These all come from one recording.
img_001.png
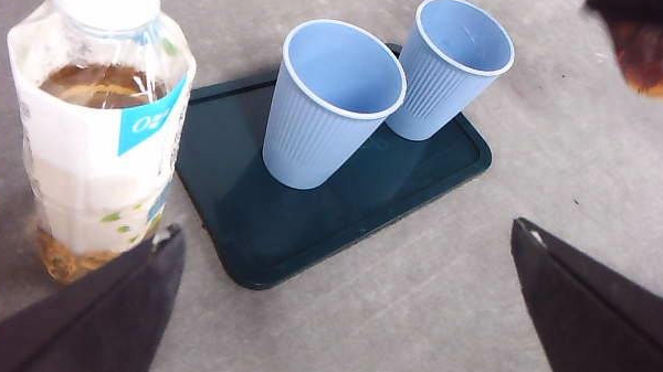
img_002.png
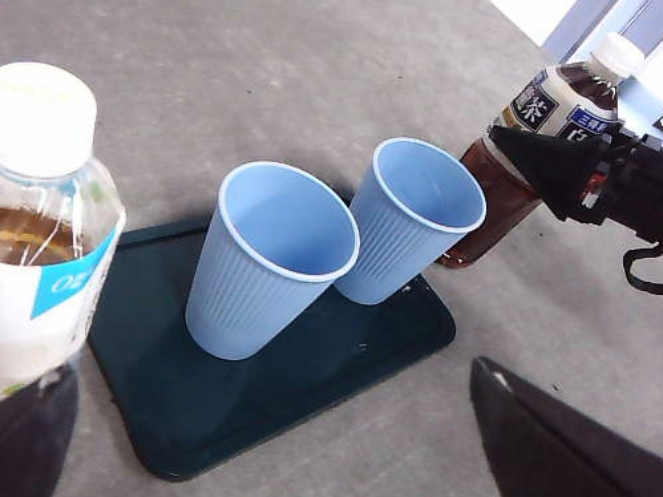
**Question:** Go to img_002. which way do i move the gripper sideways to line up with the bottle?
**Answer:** left

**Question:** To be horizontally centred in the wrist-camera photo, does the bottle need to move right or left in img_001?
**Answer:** right

